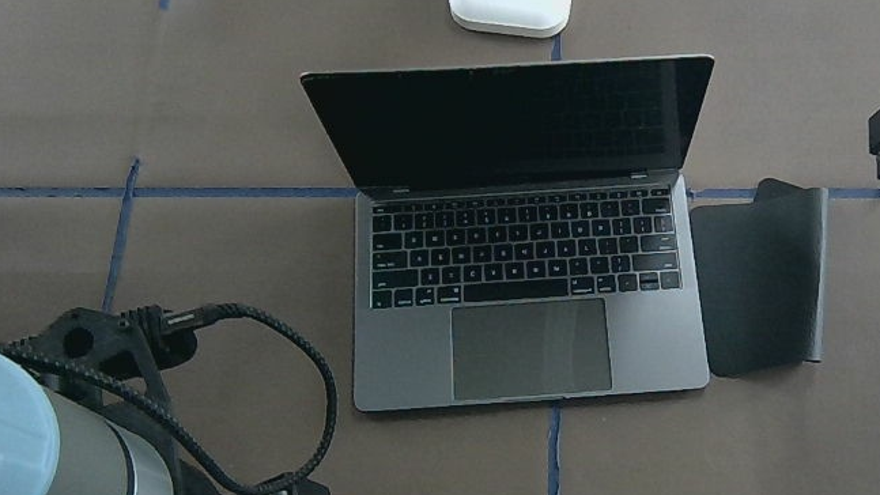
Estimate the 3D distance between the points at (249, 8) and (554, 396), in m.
0.518
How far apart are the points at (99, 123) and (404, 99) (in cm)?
30.3
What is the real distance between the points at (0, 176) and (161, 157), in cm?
15.0
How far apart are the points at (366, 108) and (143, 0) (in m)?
0.283
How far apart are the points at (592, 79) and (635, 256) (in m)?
0.186
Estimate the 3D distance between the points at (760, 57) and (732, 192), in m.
0.154
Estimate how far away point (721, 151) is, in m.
0.916
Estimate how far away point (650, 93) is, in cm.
90.7
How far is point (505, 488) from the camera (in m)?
0.799
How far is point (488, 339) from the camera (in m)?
0.832
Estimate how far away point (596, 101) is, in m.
0.903
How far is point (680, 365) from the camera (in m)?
0.829
